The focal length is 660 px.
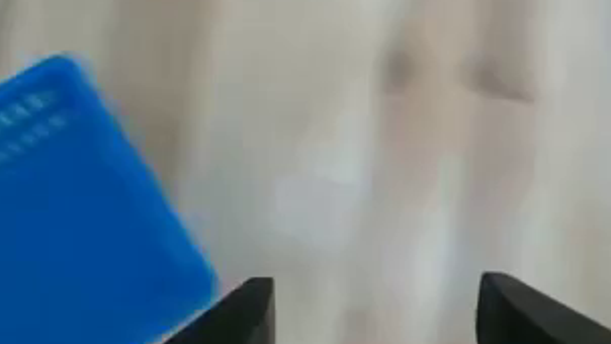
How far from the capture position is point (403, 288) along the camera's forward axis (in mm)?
327

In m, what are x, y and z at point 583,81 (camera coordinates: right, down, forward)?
(0.153, -0.049, 0.360)

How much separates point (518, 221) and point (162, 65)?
19.9cm

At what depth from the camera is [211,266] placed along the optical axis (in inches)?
12.32

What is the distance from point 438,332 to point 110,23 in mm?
223

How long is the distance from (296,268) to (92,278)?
9.6 cm

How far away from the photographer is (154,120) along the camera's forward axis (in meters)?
0.32

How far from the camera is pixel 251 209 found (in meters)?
0.32

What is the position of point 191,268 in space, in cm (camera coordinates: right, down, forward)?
(-5.3, 4.5, 30.3)

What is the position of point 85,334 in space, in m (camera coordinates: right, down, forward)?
(-0.100, 0.075, 0.298)

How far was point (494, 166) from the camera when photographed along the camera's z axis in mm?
344

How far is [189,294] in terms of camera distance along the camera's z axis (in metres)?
0.31

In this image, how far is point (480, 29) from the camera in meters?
0.35

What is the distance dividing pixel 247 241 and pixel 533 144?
0.526 feet

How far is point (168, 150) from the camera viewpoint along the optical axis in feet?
1.04

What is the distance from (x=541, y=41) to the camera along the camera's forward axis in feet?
1.18

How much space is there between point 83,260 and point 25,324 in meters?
0.04

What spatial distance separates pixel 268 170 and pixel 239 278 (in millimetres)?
54
